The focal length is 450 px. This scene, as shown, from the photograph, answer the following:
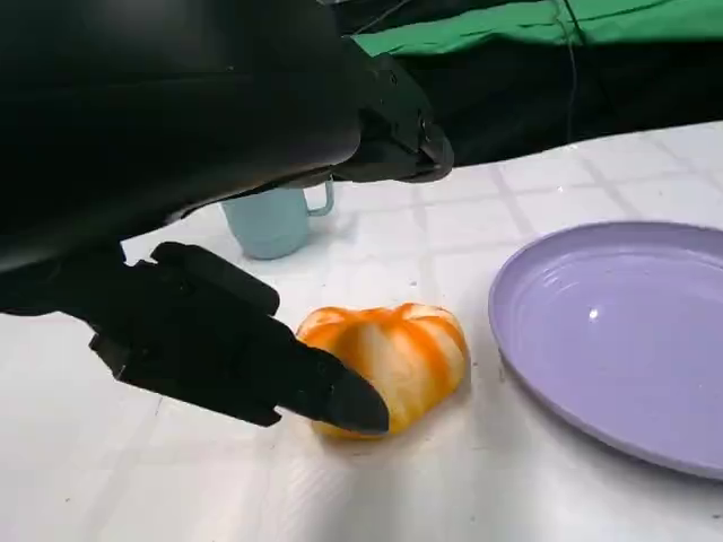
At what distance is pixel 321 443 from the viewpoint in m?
0.239

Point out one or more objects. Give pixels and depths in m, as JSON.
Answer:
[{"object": "orange-striped roll", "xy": [389, 356], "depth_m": 0.225}]

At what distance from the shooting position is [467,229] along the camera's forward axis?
39.9 cm

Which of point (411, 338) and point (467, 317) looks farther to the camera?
point (467, 317)

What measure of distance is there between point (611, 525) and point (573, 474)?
24mm

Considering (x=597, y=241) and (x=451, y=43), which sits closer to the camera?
(x=597, y=241)

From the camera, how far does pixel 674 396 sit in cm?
22.3

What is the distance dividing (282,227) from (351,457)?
0.732 feet

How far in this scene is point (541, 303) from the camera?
0.292m

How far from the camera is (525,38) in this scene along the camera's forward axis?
656 mm

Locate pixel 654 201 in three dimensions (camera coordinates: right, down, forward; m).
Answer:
(0.255, -0.064, 0.391)

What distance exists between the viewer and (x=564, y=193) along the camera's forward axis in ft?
1.403

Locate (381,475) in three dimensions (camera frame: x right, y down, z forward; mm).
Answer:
(7, 101, 219)

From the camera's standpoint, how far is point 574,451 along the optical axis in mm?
213

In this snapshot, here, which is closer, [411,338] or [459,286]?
[411,338]

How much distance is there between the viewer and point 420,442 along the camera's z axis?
0.231 meters

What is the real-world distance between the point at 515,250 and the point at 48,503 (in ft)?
1.141
